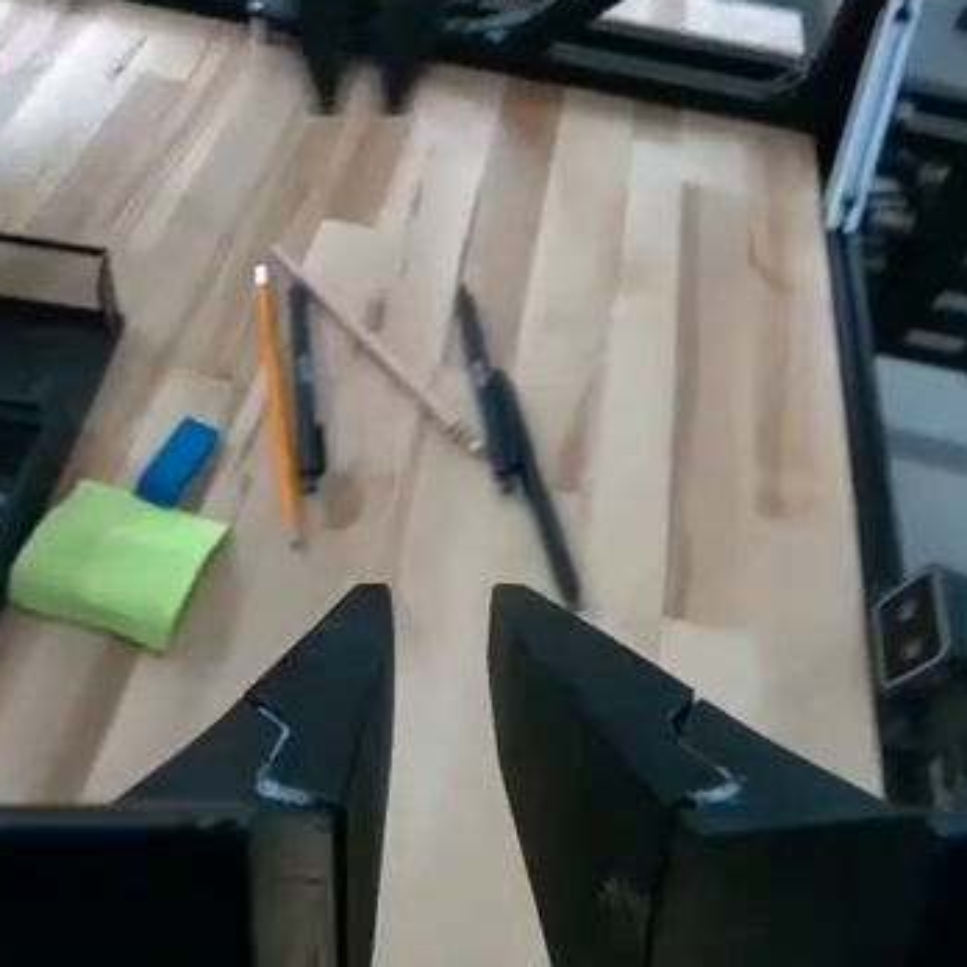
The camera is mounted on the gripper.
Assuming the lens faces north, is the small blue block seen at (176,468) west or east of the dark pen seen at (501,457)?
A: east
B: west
B: west
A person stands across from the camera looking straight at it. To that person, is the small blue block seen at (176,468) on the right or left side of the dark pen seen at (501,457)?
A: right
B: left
A: right
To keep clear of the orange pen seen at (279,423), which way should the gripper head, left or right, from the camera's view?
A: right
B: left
A: right
